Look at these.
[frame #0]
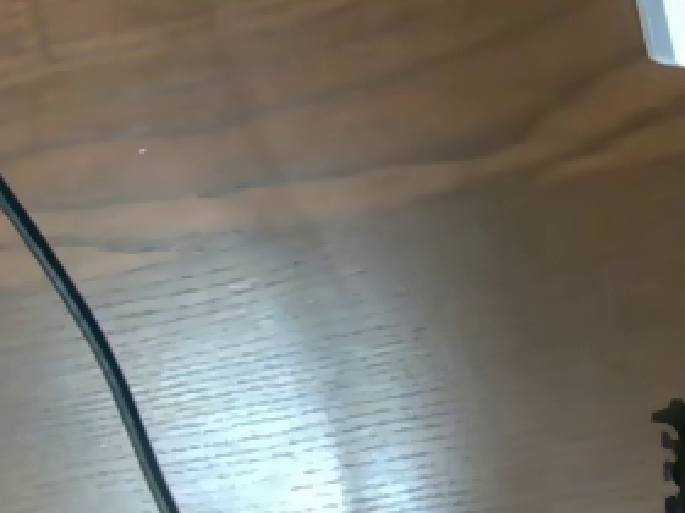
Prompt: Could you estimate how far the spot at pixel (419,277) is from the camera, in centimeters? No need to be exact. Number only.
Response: 31

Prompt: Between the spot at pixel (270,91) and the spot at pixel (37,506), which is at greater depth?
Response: spot at pixel (37,506)

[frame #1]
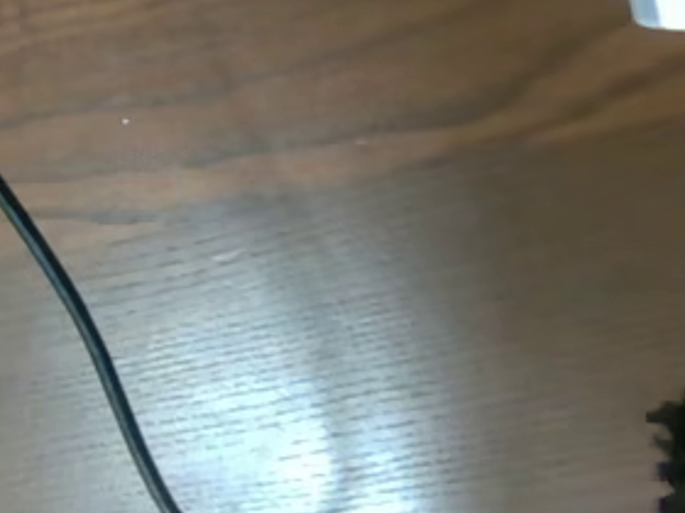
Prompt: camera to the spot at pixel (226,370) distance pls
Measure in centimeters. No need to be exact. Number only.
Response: 33

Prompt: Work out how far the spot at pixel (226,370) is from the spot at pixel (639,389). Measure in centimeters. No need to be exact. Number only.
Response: 16

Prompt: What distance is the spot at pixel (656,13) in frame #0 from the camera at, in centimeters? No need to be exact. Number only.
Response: 27

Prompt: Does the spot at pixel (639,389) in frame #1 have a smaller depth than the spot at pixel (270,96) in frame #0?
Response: Nope.

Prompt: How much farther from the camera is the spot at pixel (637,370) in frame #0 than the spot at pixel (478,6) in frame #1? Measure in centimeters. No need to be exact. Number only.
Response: 5

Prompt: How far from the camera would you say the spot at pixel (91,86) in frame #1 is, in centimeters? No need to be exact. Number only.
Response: 29

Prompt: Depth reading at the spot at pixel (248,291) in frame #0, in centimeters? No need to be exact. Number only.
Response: 31

